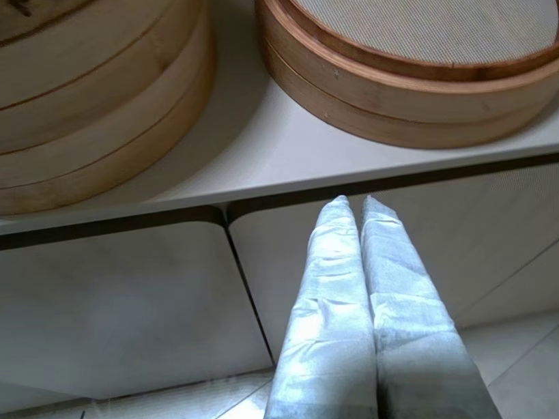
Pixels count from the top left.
[request] How far from the camera would you say the surface at x=424, y=233 is? Give it in centimeters.
[reply] about 42.9 cm
[request] how far away is the surface at x=310, y=196 from the camera in this shot
Give it in centimeters.
[reply] about 34.8 cm
[request] the surface at x=482, y=347 vs the surface at x=220, y=7, which is further away
[reply] the surface at x=482, y=347
